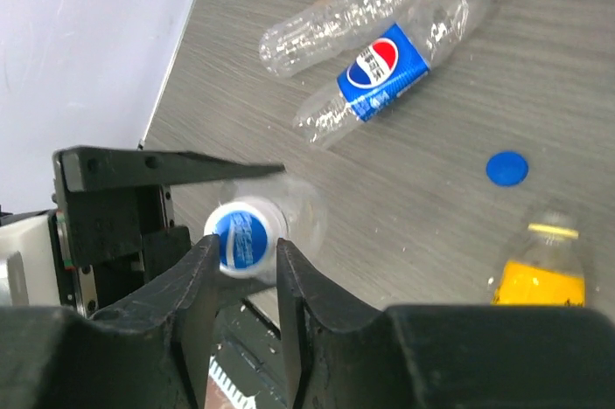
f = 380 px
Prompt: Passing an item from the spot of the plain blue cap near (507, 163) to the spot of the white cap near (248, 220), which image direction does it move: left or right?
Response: left

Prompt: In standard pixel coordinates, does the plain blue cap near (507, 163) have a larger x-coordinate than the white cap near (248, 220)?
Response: yes

